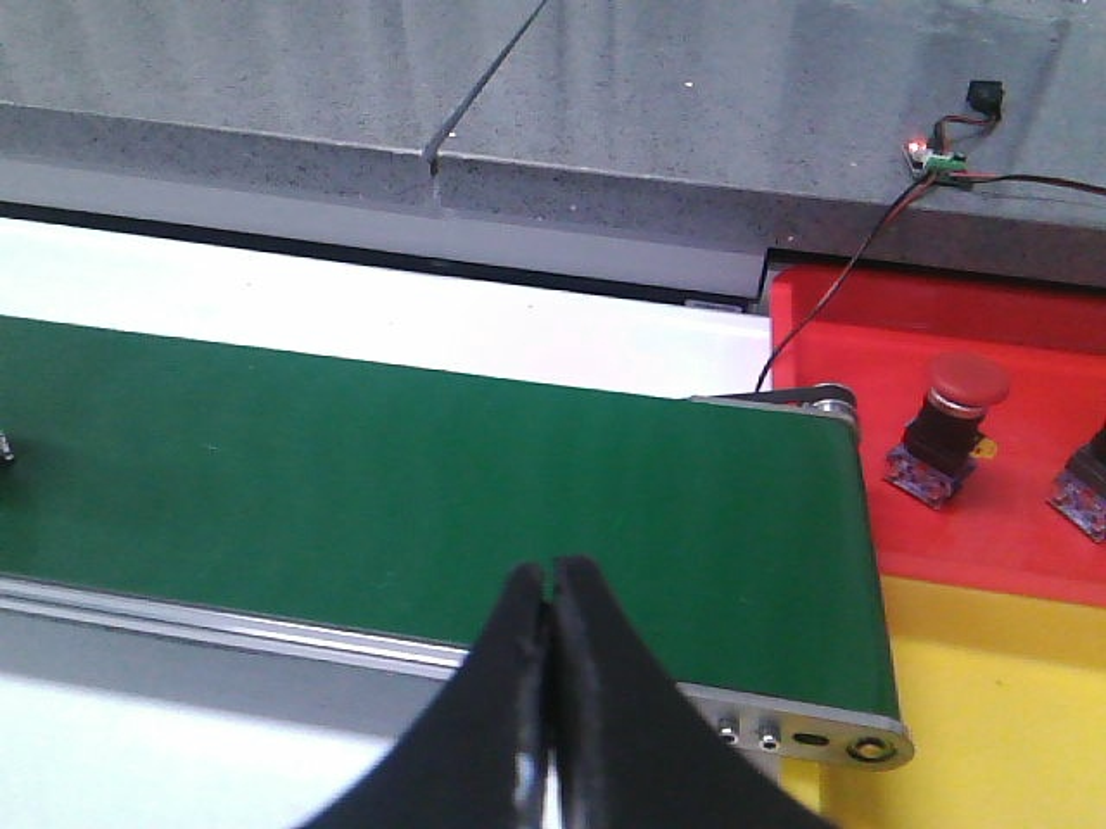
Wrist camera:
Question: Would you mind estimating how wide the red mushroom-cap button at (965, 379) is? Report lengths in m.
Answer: 0.036 metres

